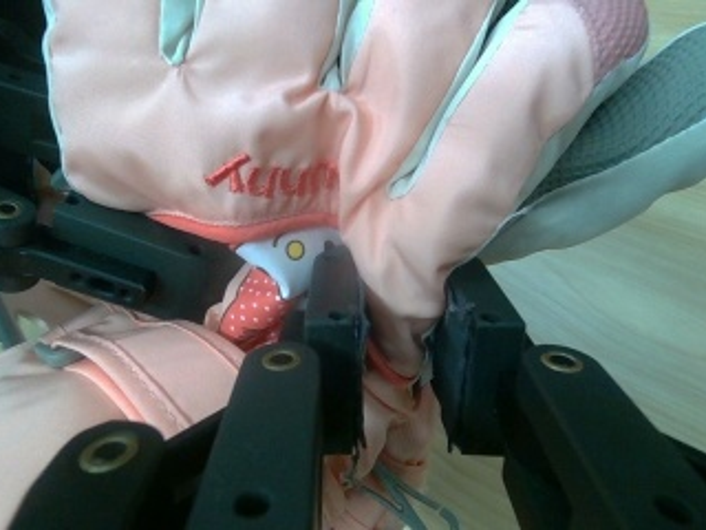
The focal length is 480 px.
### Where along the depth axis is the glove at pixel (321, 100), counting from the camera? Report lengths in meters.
approximately 0.079 m

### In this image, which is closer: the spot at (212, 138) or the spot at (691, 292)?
the spot at (212, 138)

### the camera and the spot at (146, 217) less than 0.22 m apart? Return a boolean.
true

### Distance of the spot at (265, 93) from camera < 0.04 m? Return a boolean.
false

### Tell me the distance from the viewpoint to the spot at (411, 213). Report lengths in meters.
approximately 0.080 m

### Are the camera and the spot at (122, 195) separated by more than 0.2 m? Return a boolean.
false

